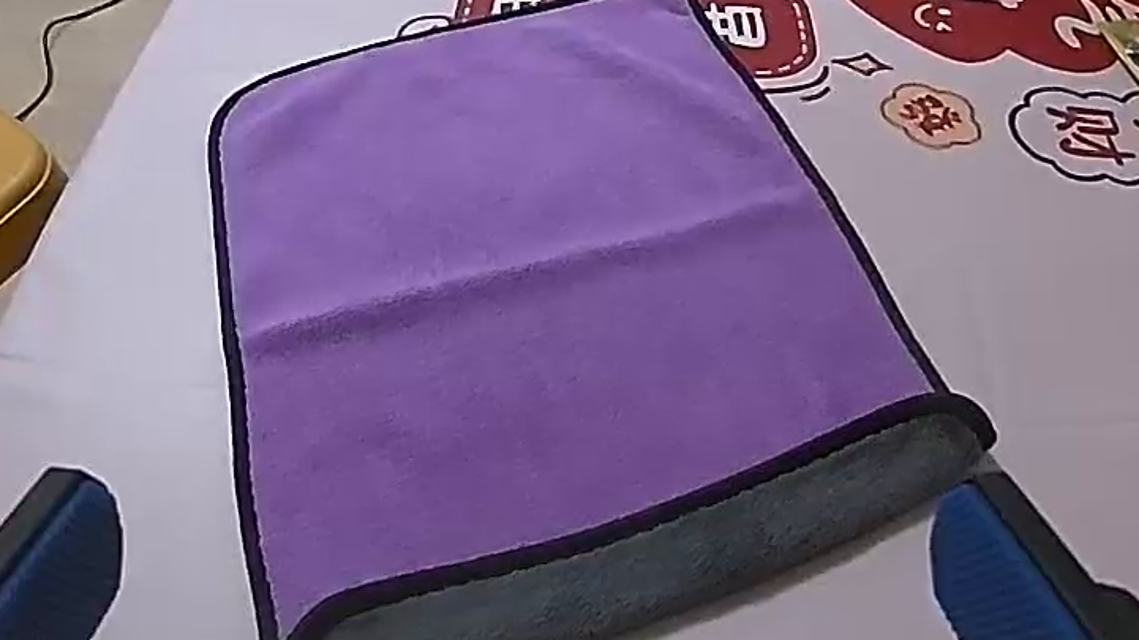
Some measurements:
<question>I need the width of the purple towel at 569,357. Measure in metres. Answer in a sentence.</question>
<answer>The purple towel at 569,357 has a width of 0.295 metres.</answer>
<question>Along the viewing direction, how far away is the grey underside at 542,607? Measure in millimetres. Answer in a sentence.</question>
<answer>In this image, the depth of the grey underside at 542,607 is roughly 326 millimetres.</answer>
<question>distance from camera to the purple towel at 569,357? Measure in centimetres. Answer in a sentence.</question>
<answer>The purple towel at 569,357 sits 40.9 centimetres from the camera.</answer>
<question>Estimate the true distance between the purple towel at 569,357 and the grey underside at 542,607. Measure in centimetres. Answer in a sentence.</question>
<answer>The real-world distance between the purple towel at 569,357 and the grey underside at 542,607 is approximately 11.5 centimetres.</answer>
